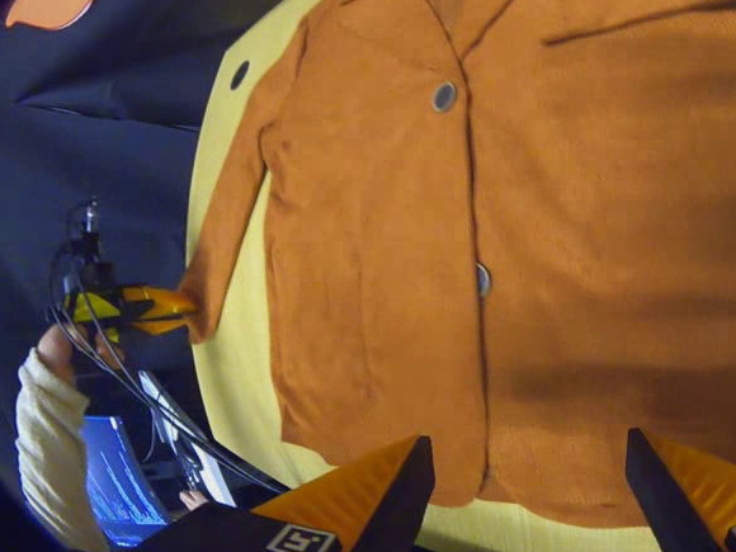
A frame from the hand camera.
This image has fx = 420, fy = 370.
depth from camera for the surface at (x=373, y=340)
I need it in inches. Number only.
11.6
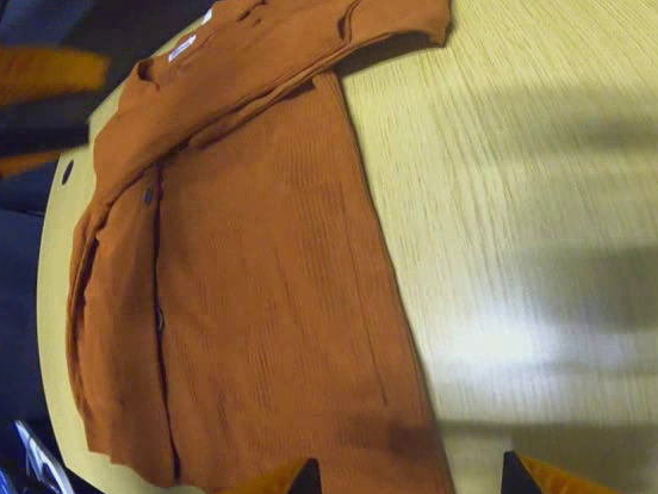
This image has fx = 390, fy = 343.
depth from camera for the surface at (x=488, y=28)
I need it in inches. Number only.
8.2
